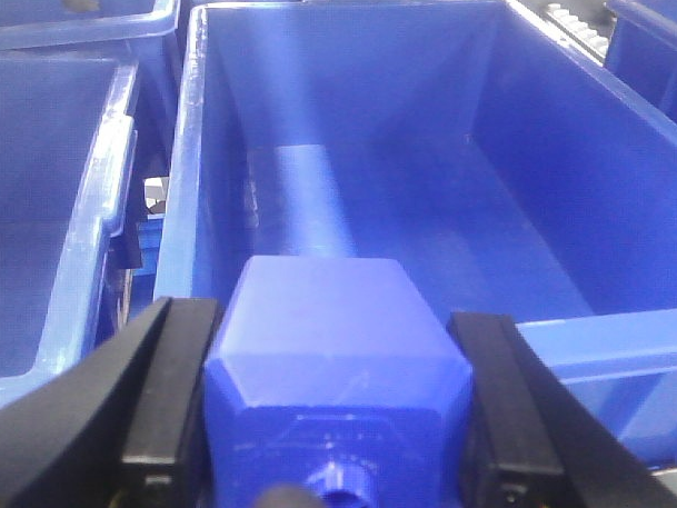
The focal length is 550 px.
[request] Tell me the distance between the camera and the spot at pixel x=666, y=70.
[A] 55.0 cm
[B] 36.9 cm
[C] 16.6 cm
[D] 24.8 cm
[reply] [A]
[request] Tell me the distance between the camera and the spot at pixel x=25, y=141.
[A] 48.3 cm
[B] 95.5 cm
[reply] [A]
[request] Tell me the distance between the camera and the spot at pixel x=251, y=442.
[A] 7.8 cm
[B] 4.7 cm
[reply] [A]
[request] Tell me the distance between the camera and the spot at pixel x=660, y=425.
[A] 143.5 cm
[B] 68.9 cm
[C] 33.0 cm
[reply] [C]
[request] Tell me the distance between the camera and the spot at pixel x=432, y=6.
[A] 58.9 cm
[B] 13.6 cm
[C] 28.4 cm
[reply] [A]
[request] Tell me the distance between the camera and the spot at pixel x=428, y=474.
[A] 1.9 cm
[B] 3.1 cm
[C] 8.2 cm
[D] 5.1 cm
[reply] [C]
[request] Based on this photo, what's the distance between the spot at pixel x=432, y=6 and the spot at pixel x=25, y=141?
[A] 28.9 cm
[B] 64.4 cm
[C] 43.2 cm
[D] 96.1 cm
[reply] [C]
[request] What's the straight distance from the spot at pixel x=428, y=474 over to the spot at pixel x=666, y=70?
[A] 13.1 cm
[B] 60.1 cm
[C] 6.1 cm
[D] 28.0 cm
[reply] [B]
